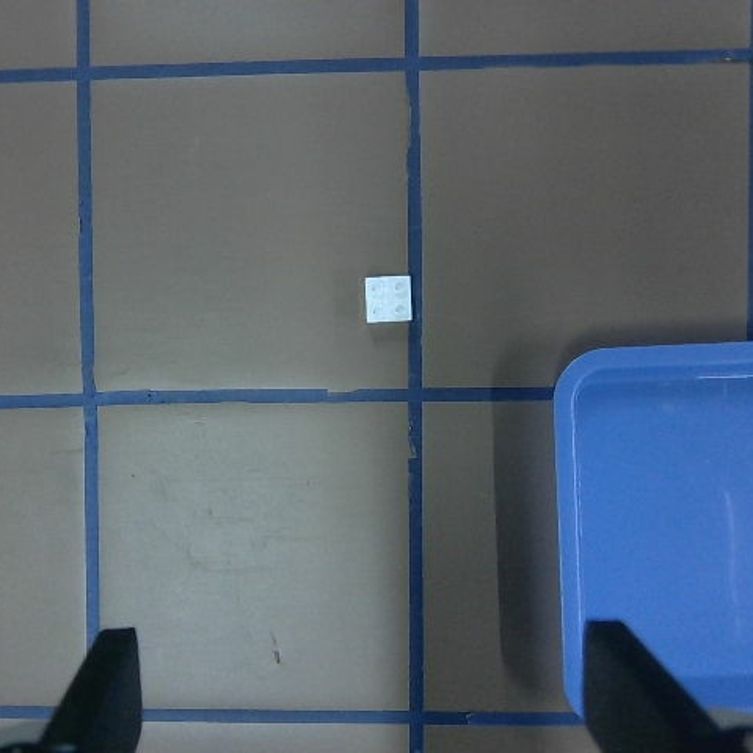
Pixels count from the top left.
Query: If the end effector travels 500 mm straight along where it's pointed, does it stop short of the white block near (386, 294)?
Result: No
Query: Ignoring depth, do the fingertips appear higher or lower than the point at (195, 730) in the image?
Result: Higher
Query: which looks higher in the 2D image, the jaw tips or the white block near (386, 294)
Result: The white block near (386, 294)
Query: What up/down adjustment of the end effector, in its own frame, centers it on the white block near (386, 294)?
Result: Up 77 mm
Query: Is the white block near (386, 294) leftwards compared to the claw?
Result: No
